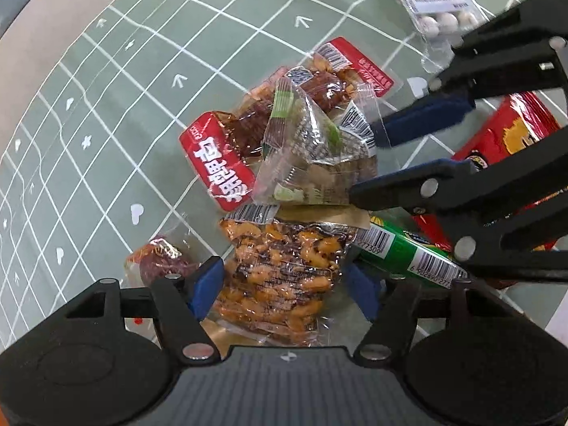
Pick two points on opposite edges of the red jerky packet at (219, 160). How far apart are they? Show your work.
Real span: about 2.6 cm
Edge pixels: (198, 174), (235, 151)
Span in pixels = sqrt((235 - 198)^2 + (174 - 151)^2) = 44 px
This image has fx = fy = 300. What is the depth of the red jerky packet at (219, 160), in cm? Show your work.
Depth = focal length * real span / span in pixels = 300 * 2.6 / 44 = 17.7 cm
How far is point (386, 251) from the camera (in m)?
0.134
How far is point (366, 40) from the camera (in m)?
0.184
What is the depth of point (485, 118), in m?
0.157
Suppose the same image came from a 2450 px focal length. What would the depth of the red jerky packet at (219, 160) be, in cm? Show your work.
Depth = focal length * real span / span in pixels = 2450 * 2.6 / 44 = 144.8 cm
